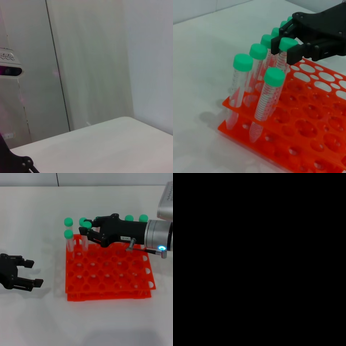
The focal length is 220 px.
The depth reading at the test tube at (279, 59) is 27.8 cm.
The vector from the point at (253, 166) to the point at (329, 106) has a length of 14.1 cm.
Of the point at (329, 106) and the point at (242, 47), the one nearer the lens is the point at (329, 106).
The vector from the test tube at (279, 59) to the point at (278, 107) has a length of 6.4 cm.
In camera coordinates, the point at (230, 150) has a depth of 28.1 cm.
